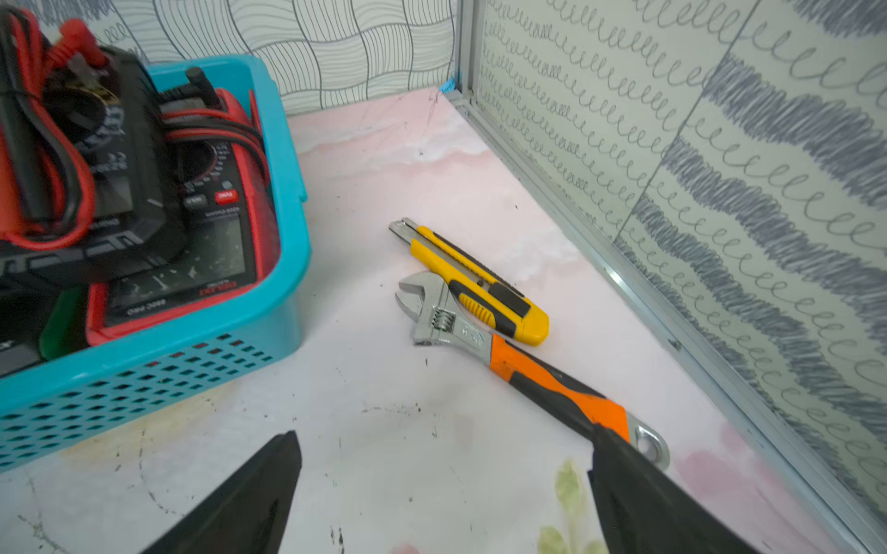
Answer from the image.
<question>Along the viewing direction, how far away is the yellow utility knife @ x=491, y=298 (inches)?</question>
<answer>Roughly 9.3 inches.</answer>
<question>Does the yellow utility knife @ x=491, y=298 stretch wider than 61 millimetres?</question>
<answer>No.</answer>
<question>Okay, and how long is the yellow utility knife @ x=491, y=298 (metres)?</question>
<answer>Roughly 0.160 metres.</answer>
